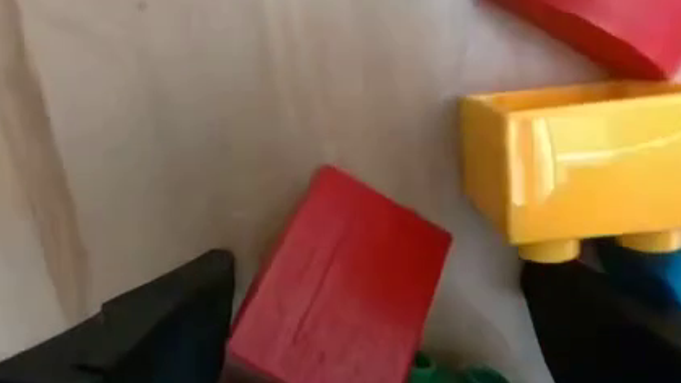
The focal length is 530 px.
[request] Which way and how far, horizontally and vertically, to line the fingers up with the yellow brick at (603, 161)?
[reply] right 1.0 inches, then up 1.3 inches
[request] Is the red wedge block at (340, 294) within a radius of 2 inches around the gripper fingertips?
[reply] yep
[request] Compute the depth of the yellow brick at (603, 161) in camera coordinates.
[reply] 2.8 inches
